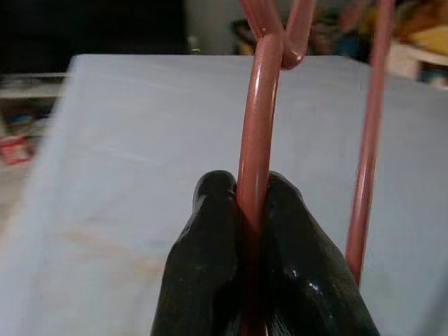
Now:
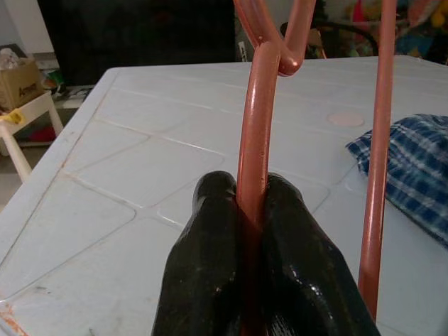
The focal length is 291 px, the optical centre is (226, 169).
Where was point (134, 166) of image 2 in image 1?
[143, 139]
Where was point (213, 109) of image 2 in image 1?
[195, 95]
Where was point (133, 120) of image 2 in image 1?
[124, 103]
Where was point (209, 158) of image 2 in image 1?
[205, 133]
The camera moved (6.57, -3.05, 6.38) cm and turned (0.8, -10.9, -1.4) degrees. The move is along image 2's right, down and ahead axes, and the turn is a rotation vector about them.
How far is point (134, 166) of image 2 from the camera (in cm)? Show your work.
Match in image 1: (143, 139)
Lens distortion: small
Corrected for the turn = (143, 139) rotated by (-0.8, 10.9, 1.4) degrees = (201, 143)
Shift in x = 201 - 134 = 67 px
Pixels from centre = 201 - 226 = -25 px
Depth = (focal length * move right - pixels from centre * move ahead) / shift = (291 * 6.57 - (-25) * 6.38) / 67 = (1911.87 - (-159.5)) / 67 = 2071.37 / 67 = 30.9 cm
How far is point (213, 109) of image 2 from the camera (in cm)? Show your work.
Match in image 1: (195, 95)
Lens distortion: small
Corrected for the turn = (195, 95) rotated by (-0.8, 10.9, 1.4) degrees = (252, 99)
Shift in x = 252 - 213 = 39 px
Pixels from centre = 252 - 226 = 26 px
Depth = (focal length * move right - pixels from centre * move ahead) / shift = (291 * 6.57 - 26 * 6.38) / 39 = (1911.87 - 165.88) / 39 = 1745.99 / 39 = 44.8 cm
